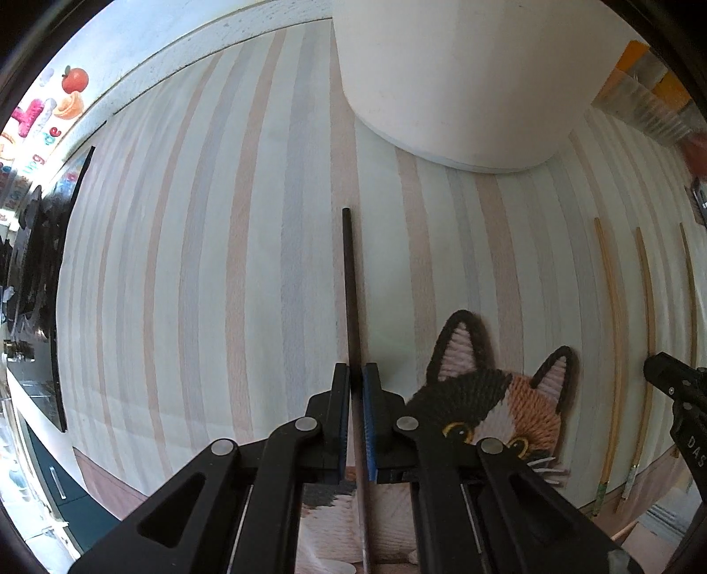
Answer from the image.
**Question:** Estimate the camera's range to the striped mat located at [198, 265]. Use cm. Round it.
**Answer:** Roughly 15 cm.

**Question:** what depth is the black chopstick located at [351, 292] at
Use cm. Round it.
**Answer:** Roughly 13 cm.

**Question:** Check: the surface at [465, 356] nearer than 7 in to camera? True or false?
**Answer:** True.

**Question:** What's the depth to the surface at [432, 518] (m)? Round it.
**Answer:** Roughly 0.04 m.

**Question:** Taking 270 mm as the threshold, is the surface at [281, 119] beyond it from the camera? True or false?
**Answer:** False.

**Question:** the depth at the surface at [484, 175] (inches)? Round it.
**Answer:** Roughly 5 in.

